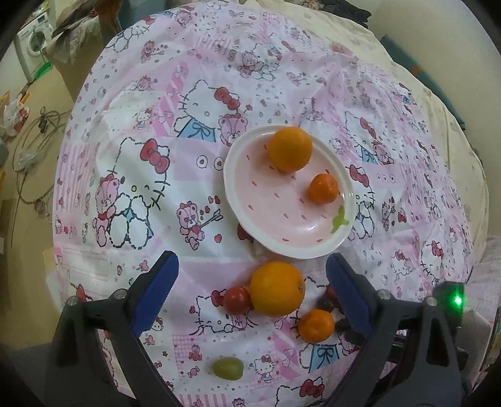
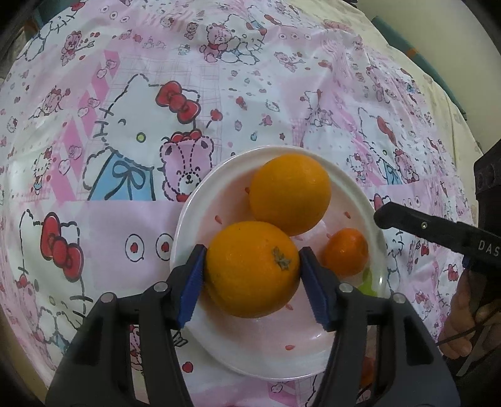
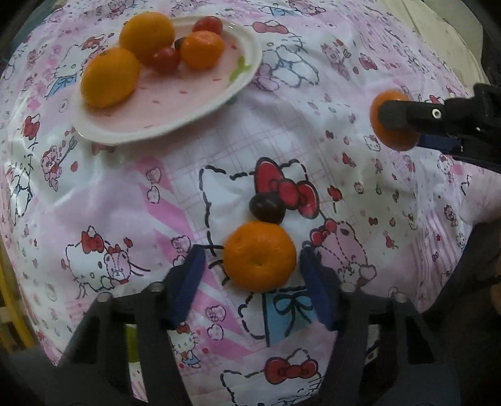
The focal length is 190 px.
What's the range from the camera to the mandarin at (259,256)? 0.103m
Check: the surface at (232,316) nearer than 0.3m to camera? yes
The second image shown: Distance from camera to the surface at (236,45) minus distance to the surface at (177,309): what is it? 0.137m
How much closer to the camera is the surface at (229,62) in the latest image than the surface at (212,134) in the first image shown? 0.098m
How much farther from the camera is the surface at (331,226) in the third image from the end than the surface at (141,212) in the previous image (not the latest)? 0.138m
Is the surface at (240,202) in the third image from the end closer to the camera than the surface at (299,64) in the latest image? no
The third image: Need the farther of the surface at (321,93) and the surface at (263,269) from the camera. the surface at (321,93)
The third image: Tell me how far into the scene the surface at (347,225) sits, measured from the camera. 0.137m
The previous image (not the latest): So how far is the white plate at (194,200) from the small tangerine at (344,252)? 0.123m
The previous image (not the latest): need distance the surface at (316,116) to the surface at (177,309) 0.236m
